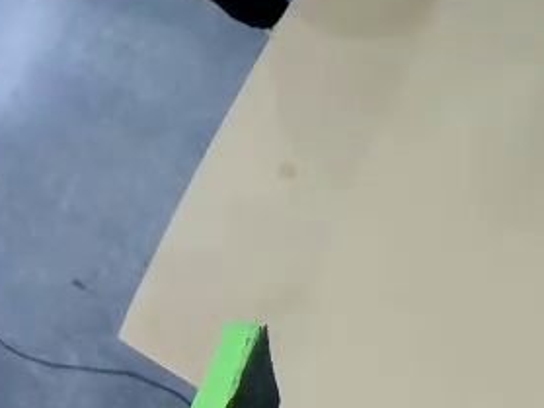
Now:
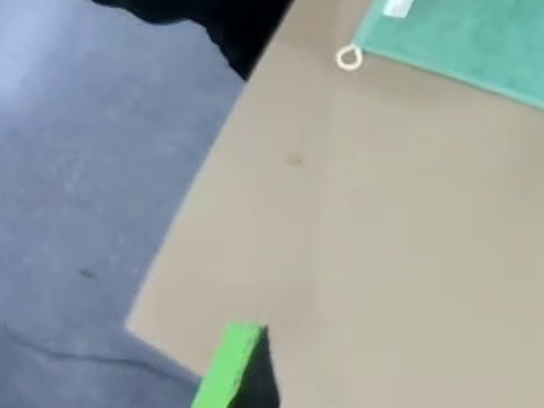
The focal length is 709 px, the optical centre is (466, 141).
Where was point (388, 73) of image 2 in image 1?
[382, 79]
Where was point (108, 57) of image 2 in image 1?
[101, 69]
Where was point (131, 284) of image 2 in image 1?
[124, 296]
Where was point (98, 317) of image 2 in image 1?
[90, 328]
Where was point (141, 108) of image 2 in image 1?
[134, 120]
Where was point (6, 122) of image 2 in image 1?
out of view
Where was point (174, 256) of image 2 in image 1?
[165, 267]
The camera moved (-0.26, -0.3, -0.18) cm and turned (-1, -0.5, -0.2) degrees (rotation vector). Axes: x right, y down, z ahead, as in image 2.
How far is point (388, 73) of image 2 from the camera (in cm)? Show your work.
Match in image 1: (382, 79)
Lens distortion: small
With the camera's turn undone = (382, 79) rotated by (1, 0.5, 0.2) degrees = (388, 66)
Shift in y = 66 − 73 = -7 px, too small to triangulate
Depth ≈ 80.0 cm
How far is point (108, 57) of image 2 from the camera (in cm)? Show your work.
Match in image 1: (101, 69)
Lens distortion: too large to triangulate
Depth ≈ 189.7 cm
